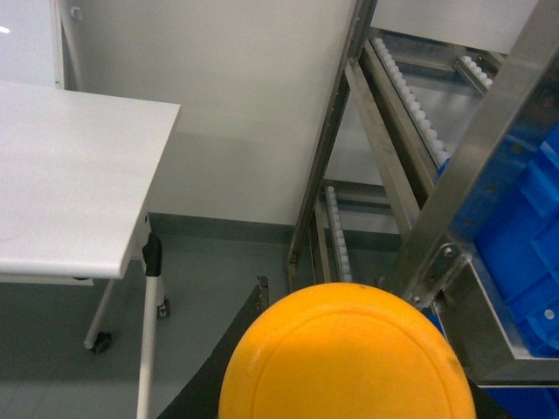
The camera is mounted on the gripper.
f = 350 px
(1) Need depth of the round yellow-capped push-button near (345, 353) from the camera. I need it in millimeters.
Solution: 65 mm
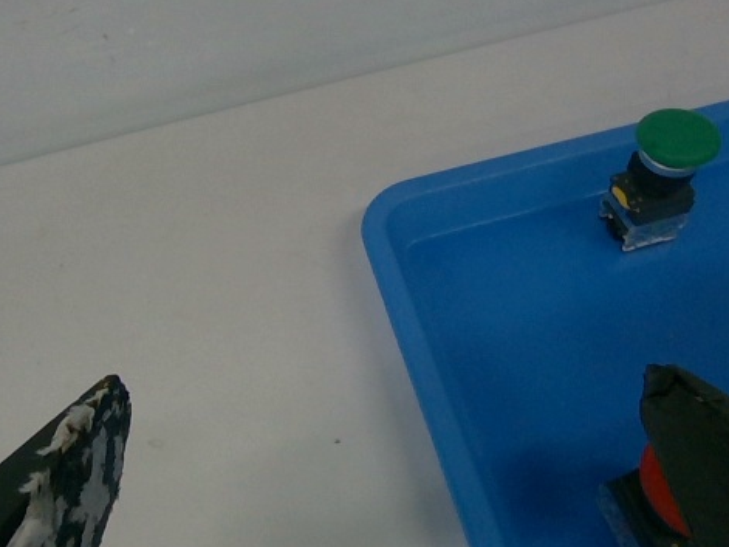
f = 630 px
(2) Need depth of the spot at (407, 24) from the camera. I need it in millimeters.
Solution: 479 mm
